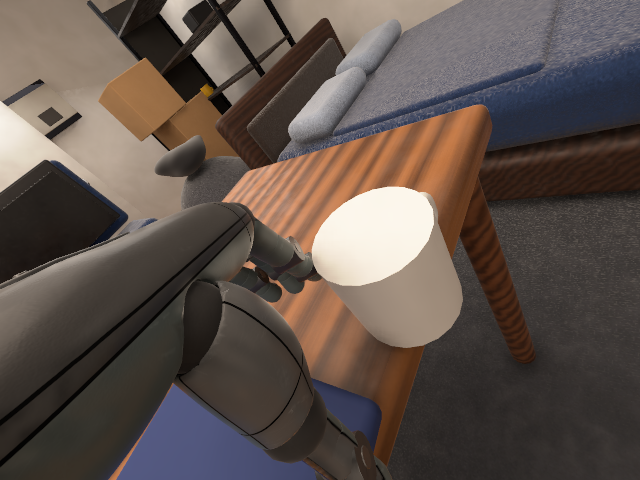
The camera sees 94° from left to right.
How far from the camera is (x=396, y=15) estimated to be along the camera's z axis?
7.227 ft

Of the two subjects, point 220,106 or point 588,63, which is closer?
point 588,63

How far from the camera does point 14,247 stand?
1805 millimetres

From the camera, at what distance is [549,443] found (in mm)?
693

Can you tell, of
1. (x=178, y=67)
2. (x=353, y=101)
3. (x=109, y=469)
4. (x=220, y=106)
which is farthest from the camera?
(x=220, y=106)

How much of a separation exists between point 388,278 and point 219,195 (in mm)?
2063

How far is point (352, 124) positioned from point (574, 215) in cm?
92.0

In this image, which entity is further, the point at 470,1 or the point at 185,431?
the point at 470,1

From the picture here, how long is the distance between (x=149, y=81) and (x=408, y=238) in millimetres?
2930

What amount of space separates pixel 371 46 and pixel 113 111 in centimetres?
217.0

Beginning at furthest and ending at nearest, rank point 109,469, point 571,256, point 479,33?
point 479,33
point 571,256
point 109,469

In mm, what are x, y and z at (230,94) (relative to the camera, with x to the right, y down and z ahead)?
(-1096, -1782, 3649)

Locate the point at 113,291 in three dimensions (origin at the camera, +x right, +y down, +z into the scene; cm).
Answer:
(-4.5, 1.1, 6.5)

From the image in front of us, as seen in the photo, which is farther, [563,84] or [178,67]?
[178,67]

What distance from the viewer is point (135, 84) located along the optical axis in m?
2.33

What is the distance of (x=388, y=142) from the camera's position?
469mm

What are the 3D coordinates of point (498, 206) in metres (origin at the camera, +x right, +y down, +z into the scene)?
(0.725, -0.136, 1.210)

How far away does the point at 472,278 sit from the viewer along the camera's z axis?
3.502 feet

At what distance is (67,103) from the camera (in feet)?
9.83

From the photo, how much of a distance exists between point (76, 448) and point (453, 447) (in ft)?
3.21

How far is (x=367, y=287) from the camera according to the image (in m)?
0.18

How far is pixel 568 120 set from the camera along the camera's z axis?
0.89 m
